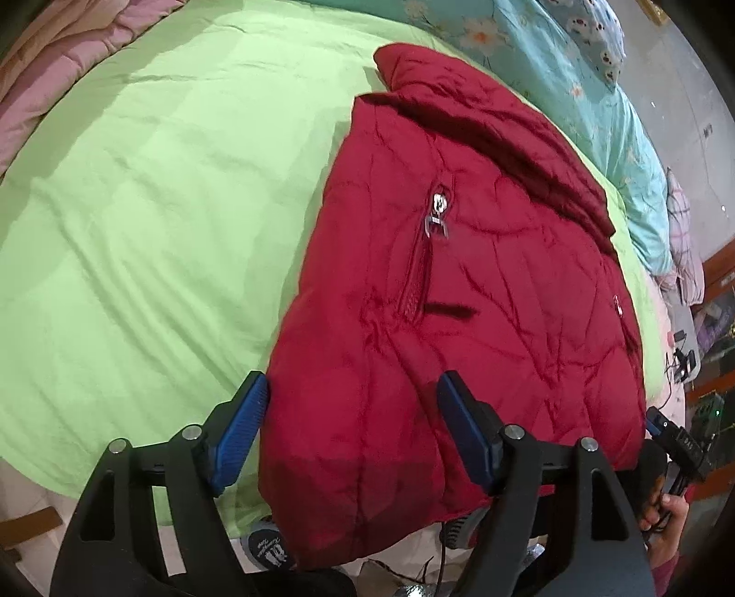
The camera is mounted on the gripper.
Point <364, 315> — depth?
Roughly 12.5cm
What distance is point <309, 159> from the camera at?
Roughly 21.0cm
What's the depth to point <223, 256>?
Roughly 15.8cm
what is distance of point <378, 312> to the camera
Roughly 13.2cm
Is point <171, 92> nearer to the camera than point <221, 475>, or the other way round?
Point <221, 475>
